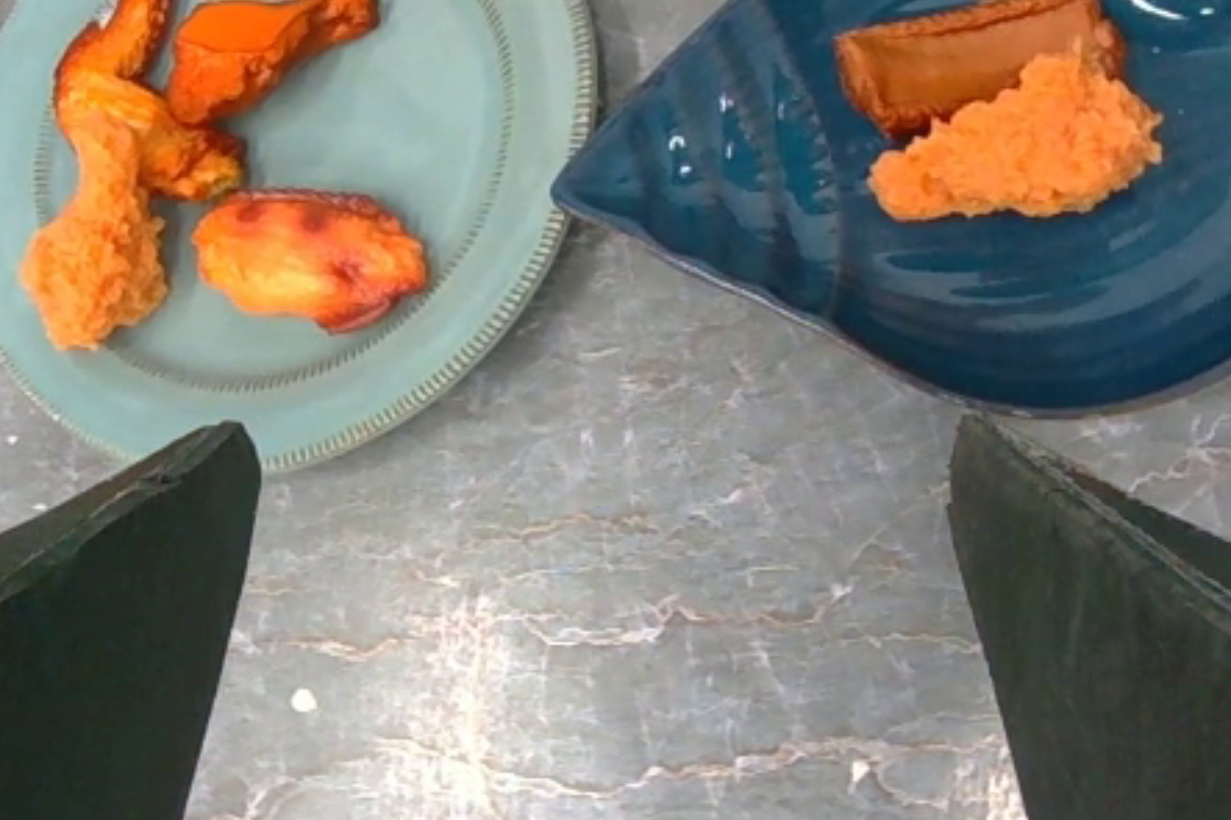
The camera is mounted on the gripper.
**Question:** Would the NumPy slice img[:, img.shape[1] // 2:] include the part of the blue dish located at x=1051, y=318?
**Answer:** yes

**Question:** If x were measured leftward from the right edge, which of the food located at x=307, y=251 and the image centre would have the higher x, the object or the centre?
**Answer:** the object

